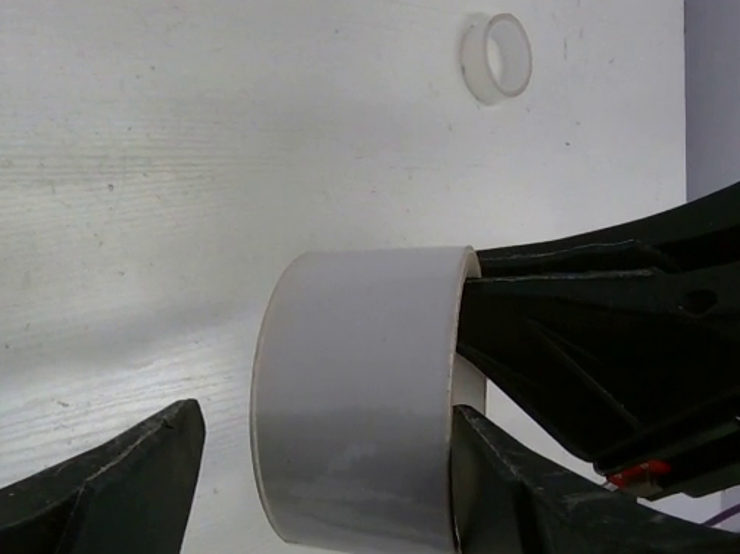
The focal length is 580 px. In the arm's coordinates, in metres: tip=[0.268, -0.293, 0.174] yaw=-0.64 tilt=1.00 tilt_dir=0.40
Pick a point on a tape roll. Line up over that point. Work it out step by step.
Tape roll: at (361, 378)
Where the gripper would land: (321, 415)
Offset right in the image ≈ -0.005 m (measured in the arm's xy plane; from this camera angle, the point appears right of the landing spot)
Offset up in the image ≈ 0.013 m
Image right, in the arm's axes = (cos(yaw), sin(yaw)) = (cos(-0.64), sin(-0.64)) = (0.802, -0.597)
Image up, in the arm's axes = (-sin(yaw), cos(yaw)) = (0.597, 0.802)
Move = offset right × image right + offset up × image up = -0.005 × (0.802, -0.597) + 0.013 × (0.597, 0.802) = (0.004, 0.013) m
Goal = tip + move = (0.268, -0.293) + (0.004, 0.013) = (0.272, -0.280) m
Length of the move = √(0.004² + 0.013²) = 0.014 m
Lined up to begin with (within 0.02 m)? 0.014 < 0.02, so yes
